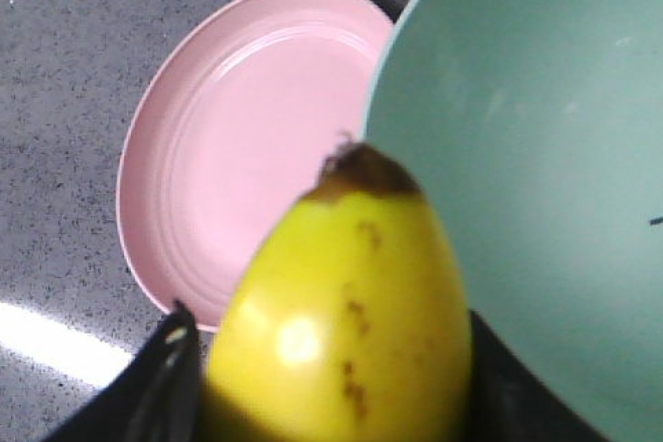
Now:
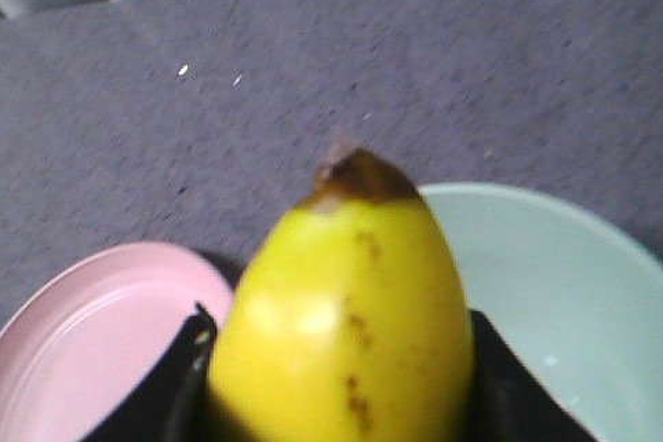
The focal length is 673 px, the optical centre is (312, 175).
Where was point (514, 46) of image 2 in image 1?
out of view
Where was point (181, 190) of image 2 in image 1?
out of view
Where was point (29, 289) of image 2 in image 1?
[172, 48]
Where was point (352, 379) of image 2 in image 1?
moved
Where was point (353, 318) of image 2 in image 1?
moved
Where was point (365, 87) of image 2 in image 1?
out of view
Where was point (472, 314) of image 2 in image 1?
on the gripper
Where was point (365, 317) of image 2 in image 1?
moved
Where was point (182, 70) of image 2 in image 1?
out of view
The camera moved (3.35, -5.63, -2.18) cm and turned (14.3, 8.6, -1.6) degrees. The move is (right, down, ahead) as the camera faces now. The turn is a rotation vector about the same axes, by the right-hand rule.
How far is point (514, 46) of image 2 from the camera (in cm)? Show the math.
Same point in image 1: out of view, so can't triangulate
Depth by eye ≈ 42.6 cm
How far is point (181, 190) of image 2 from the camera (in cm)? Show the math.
Same point in image 1: out of view, so can't triangulate
Depth by eye ≈ 47.6 cm
